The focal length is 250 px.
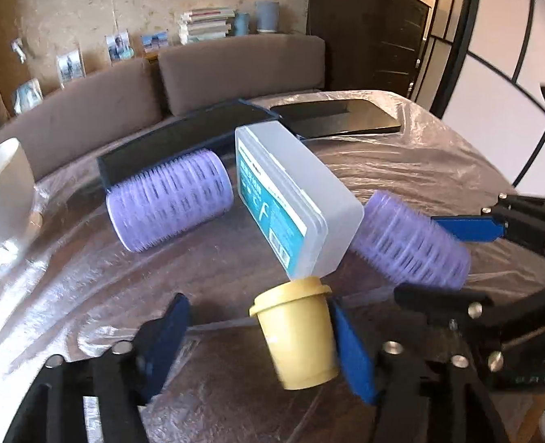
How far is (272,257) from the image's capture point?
13.0 centimetres

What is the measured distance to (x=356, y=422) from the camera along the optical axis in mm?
78

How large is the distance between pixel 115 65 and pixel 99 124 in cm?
26.0

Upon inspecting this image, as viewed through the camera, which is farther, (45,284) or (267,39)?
(267,39)

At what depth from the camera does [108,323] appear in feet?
0.320

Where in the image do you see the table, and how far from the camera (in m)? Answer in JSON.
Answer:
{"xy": [55, 299], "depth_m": 0.099}

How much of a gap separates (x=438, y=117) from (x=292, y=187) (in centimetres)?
107.5

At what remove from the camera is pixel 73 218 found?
138 millimetres

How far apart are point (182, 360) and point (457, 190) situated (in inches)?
9.62

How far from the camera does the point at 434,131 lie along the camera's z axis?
25.5 centimetres

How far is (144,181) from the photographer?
4.59 inches

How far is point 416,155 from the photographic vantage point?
0.207 meters

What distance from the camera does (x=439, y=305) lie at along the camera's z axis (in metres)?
0.085

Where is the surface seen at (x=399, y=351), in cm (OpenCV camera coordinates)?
(4.2, 4.1, 6.6)

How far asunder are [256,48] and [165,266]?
3.938ft

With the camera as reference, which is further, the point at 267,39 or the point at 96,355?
the point at 267,39

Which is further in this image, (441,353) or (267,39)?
(267,39)

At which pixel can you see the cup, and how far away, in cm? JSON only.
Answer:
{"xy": [299, 340], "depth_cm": 8.4}

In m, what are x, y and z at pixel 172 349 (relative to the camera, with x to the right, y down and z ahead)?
(-0.038, 0.050, 0.083)
